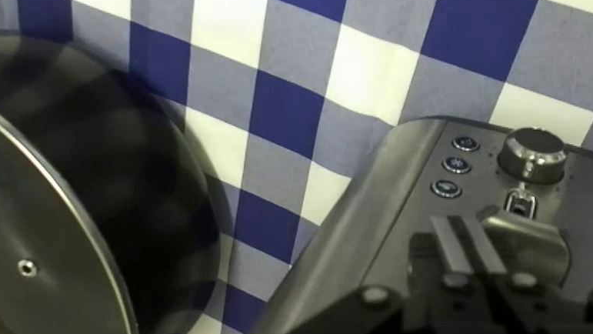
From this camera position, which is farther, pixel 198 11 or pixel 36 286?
pixel 198 11

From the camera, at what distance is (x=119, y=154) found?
31.1cm

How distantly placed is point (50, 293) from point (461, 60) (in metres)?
0.240

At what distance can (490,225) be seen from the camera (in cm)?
18.1

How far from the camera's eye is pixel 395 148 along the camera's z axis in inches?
10.04

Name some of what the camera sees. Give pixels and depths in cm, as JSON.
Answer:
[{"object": "wide metal lever", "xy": [537, 248], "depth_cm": 17.5}, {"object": "round knob", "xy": [531, 155], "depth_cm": 21.6}]

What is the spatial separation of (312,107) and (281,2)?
2.30 inches

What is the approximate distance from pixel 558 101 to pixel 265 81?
159 millimetres

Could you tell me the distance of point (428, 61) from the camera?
280 millimetres

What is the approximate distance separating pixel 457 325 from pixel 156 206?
0.790 feet

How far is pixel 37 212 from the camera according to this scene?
0.919 feet

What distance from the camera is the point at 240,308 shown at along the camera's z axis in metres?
0.418

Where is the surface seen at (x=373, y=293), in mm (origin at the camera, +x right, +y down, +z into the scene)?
(16, 27, 116)

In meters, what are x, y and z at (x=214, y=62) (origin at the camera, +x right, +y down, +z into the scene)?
(-0.047, -0.061, 0.342)

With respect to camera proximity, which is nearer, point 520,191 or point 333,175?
point 520,191

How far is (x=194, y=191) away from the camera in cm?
34.7

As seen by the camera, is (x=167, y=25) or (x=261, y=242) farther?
(x=261, y=242)

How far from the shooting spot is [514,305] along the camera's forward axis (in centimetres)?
11.6
